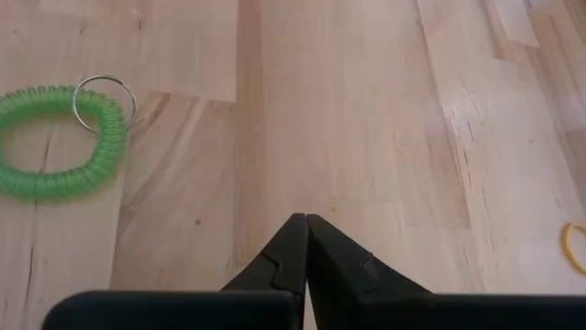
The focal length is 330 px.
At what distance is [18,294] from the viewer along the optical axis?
10.6cm

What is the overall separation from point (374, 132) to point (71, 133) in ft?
0.495

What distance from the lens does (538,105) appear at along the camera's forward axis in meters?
0.264

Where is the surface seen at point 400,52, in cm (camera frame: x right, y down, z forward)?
(7.3, -7.6, 22.5)

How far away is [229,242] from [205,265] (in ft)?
0.045

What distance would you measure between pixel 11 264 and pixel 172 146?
7.1cm

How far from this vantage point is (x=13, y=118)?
0.121 meters

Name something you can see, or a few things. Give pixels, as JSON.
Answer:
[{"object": "thin yellow band", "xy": [583, 249]}]

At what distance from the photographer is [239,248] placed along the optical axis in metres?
0.139

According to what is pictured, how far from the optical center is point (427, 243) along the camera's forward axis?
0.176 meters

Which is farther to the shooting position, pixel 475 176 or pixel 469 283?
pixel 475 176

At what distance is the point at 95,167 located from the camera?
12.4cm

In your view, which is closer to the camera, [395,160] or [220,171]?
[220,171]

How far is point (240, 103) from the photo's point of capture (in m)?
0.165

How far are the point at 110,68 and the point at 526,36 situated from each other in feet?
1.102

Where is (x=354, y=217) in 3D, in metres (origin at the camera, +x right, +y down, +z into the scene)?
(0.031, 0.026, 0.165)

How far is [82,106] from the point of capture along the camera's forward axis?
0.425 feet

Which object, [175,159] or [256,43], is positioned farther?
[256,43]
